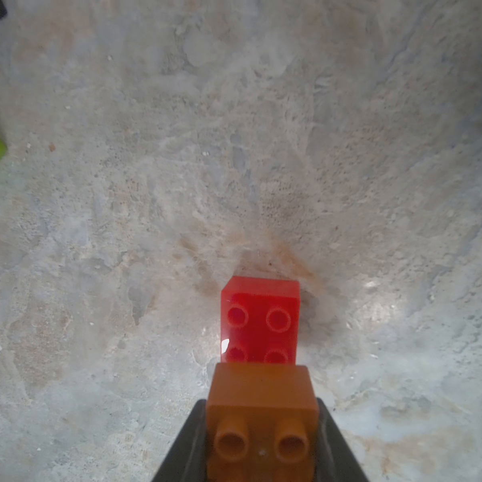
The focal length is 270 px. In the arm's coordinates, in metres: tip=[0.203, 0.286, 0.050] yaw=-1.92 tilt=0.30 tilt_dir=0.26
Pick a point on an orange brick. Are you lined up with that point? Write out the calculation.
Orange brick: pixel (262, 415)
Where the gripper would land: (258, 408)
Offset right in the picture ≈ 0.004 m
Offset up in the picture ≈ 0.014 m, after correcting for the viewing angle (in raw pixels, the point is below the landing spot)
Picture right, in the arm's axes = (cos(yaw), sin(yaw)) = (cos(-1.92), sin(-1.92)) = (-0.342, -0.940)
Picture up, in the arm's axes = (-sin(yaw), cos(yaw)) = (0.940, -0.342)
Move = offset right × picture right + offset up × picture up = 0.004 × (-0.342, -0.940) + 0.014 × (0.940, -0.342) = (0.012, -0.009) m
New position = tip + move = (0.203, 0.286) + (0.012, -0.009) = (0.215, 0.277) m
Distance to move = √(0.012² + (-0.009)²) = 0.015 m
Lined up (within 0.02 m)? 0.015 < 0.02, so yes
